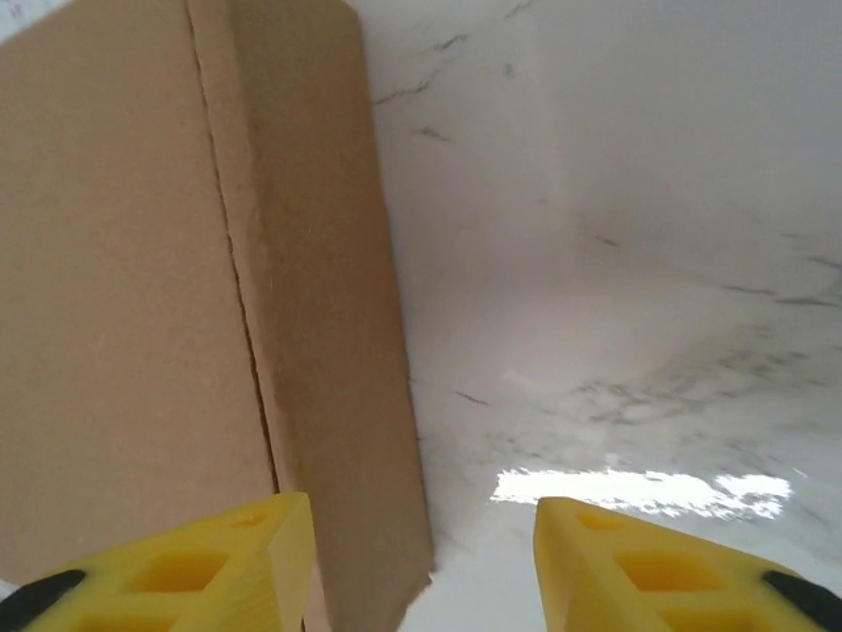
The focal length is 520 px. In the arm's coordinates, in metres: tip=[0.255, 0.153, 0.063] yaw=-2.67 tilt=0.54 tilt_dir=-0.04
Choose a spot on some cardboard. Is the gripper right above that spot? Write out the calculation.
Cardboard: pixel (203, 358)
Where the gripper would land: (513, 427)
Error right in the picture: about -0.053 m
Error up in the picture: about 0.025 m
Picture right, in the arm's axes = (cos(yaw), sin(yaw)) = (cos(-2.67), sin(-2.67)) = (-0.891, -0.454)
Picture up, in the arm's axes = (-sin(yaw), cos(yaw)) = (0.454, -0.891)
Move = error right * picture right + error up * picture up = -0.053 * (-0.891, -0.454) + 0.025 * (0.454, -0.891) = (0.059, 0.002) m
Target = tip + move = (0.255, 0.153) + (0.059, 0.002) = (0.314, 0.155) m
Length of the move = sqrt(0.059^2 + 0.002^2) = 0.059 m
Lined up (within 0.02 m)? 0.059 >= 0.02, so no
